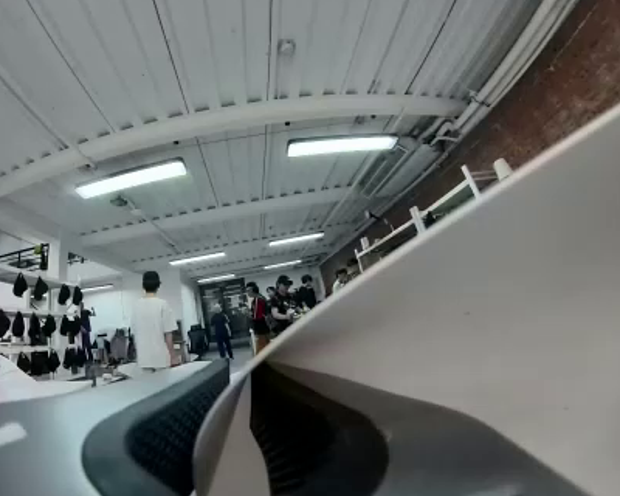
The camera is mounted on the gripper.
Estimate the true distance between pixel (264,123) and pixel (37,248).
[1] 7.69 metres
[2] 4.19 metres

1

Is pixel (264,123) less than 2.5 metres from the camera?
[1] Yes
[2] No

1

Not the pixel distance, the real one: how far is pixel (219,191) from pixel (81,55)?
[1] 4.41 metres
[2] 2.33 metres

2

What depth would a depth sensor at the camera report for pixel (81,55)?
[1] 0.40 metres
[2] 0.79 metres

2

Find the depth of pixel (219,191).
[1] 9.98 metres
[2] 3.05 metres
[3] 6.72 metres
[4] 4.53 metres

2

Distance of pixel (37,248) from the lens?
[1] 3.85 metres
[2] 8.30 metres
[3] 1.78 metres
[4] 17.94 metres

1

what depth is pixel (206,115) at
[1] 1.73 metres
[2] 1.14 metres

1

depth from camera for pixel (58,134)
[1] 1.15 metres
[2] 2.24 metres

1

